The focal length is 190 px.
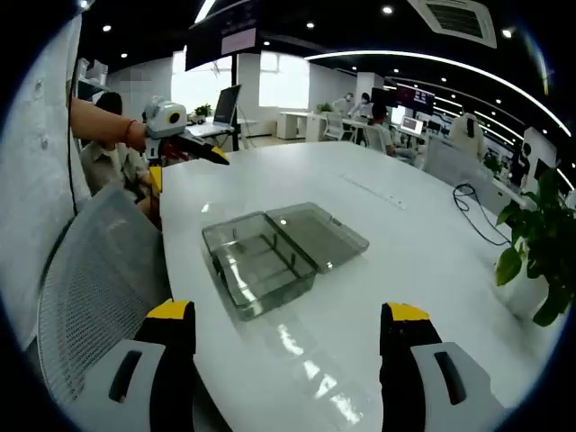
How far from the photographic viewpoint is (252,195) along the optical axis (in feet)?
1.600

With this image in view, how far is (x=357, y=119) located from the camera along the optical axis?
3664 mm

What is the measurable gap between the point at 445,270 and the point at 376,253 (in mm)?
167

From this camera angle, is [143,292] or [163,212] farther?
[163,212]

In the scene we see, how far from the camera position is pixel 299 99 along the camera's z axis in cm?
480.8

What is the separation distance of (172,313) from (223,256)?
23.2 centimetres

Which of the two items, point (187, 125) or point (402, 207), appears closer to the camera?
point (402, 207)

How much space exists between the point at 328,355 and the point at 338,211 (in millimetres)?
329

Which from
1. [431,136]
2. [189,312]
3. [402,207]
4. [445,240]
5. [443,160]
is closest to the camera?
[189,312]

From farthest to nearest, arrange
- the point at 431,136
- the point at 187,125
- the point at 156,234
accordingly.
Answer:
the point at 187,125 > the point at 431,136 > the point at 156,234

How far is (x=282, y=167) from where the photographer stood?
0.679 meters

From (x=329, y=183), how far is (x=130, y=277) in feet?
1.850

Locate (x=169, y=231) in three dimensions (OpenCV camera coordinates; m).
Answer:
(-0.253, 0.024, 0.349)

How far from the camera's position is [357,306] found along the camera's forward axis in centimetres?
23.6

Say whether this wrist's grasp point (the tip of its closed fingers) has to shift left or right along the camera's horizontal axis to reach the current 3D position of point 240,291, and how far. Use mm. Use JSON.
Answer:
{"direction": "left", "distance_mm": 72}

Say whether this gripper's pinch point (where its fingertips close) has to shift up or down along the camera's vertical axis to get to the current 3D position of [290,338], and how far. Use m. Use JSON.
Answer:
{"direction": "down", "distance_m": 0.081}

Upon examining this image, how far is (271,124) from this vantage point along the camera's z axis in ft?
15.902

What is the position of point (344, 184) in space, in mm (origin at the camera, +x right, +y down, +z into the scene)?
(178, -116, 584)

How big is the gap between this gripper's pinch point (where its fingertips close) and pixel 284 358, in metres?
0.109

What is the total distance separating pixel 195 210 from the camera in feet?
1.384

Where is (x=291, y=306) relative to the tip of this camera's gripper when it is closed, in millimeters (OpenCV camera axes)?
(-1, 54, 112)

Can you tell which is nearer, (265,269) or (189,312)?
(189,312)

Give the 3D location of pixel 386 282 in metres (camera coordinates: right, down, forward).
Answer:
(0.159, 0.101, 0.270)

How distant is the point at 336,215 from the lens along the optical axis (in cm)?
42.6

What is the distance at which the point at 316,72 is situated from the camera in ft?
14.963

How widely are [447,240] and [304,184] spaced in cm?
44.2

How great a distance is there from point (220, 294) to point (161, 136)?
299 mm
